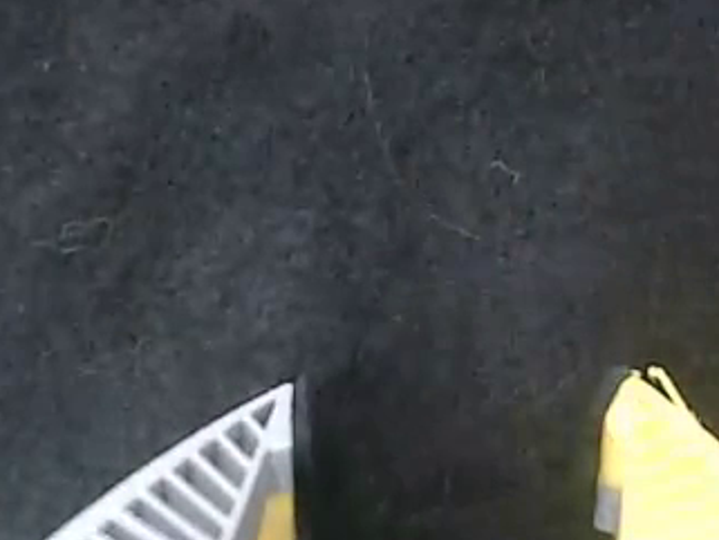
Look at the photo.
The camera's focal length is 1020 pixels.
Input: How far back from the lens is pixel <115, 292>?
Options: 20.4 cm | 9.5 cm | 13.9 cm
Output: 13.9 cm
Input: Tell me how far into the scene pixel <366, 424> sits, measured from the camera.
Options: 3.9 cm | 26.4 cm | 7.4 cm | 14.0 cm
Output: 14.0 cm
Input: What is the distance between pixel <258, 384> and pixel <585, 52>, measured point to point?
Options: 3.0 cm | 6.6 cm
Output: 6.6 cm
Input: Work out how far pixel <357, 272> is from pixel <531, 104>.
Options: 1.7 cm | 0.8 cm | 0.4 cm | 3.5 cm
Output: 3.5 cm
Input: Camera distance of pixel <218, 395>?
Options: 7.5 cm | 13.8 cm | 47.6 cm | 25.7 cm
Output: 13.8 cm
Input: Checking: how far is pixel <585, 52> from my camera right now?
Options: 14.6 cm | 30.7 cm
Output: 14.6 cm
